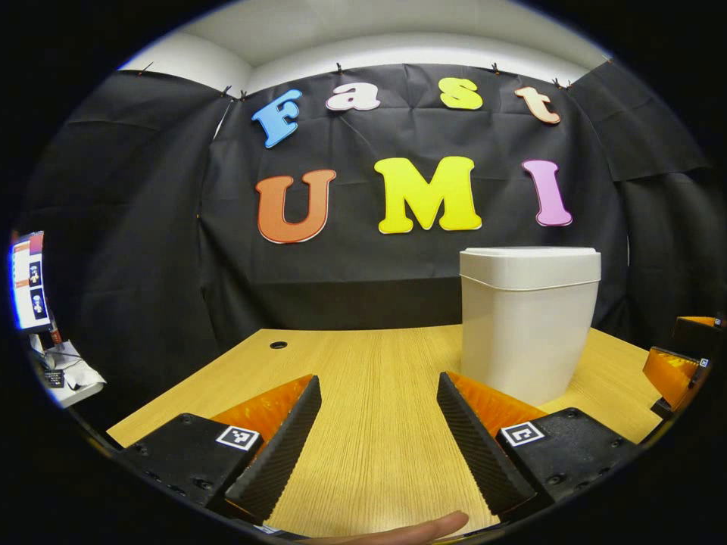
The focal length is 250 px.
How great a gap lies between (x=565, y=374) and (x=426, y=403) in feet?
0.809

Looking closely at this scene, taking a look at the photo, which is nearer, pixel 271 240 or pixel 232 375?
pixel 232 375

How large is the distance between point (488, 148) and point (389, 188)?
431 mm

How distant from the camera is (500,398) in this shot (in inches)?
3.82

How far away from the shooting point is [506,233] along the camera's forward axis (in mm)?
693

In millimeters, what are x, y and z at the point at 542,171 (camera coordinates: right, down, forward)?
(663, -447, 651)

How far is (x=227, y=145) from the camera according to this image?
2.417ft

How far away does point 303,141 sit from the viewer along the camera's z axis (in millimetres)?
766

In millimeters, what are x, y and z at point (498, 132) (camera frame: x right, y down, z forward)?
(514, -639, 688)

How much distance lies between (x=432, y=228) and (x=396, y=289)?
24.2cm

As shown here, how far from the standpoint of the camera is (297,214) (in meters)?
0.764

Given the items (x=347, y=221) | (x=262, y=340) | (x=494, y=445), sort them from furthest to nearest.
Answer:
(x=347, y=221), (x=262, y=340), (x=494, y=445)

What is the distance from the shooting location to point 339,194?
751 mm

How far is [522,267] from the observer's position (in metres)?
0.237

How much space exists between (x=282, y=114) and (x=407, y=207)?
2.293 feet

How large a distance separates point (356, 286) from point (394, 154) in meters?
0.524

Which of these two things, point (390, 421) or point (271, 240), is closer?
point (390, 421)

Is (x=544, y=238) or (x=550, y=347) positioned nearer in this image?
(x=550, y=347)

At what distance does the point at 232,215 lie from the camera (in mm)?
756

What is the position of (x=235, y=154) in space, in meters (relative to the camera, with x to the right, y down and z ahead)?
(-0.515, -0.532, 0.753)

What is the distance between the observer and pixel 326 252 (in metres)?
0.748

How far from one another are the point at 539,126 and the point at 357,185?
87.1 cm

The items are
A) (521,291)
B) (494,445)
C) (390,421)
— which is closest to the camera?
(494,445)
